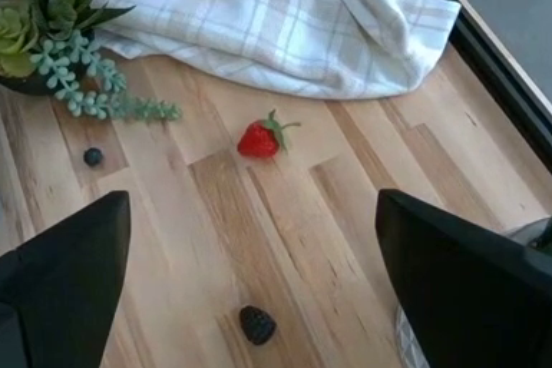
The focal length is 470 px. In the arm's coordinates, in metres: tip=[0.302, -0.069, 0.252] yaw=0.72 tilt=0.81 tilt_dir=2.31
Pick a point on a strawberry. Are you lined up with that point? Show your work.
Strawberry: pixel (261, 138)
Spot straight below the gripper: (238, 308)
Error right in the image ≈ 0.019 m
Error up in the image ≈ 0.127 m
Image right, in the arm's axes = (cos(yaw), sin(yaw)) = (cos(0.72), sin(0.72)) = (0.752, 0.659)
Image up, in the arm's axes = (-sin(yaw), cos(yaw)) = (-0.659, 0.752)
Move = error right × image right + error up × image up = 0.019 × (0.752, 0.659) + 0.127 × (-0.659, 0.752) = (-0.069, 0.108) m
Goal = tip + move = (0.302, -0.069) + (-0.069, 0.108) = (0.233, 0.039) m
Length of the move = √((-0.069)² + 0.108²) = 0.128 m
Lined up (within 0.02 m)? 0.128 ≥ 0.02, so no
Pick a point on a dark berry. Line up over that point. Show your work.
Dark berry: pixel (255, 327)
Spot straight below the gripper: (238, 308)
Error right in the image ≈ 0.012 m
Error up in the image ≈ -0.013 m
Image right, in the arm's axes = (cos(yaw), sin(yaw)) = (cos(0.72), sin(0.72)) = (0.752, 0.659)
Image up, in the arm's axes = (-sin(yaw), cos(yaw)) = (-0.659, 0.752)
Move = error right × image right + error up × image up = 0.012 × (0.752, 0.659) + (-0.013) × (-0.659, 0.752) = (0.018, -0.002) m
Goal = tip + move = (0.302, -0.069) + (0.018, -0.002) = (0.320, -0.071) m
Length of the move = √(0.018² + (-0.002)²) = 0.018 m
Lined up before moving (within 0.02 m)? 0.018 < 0.02, so yes
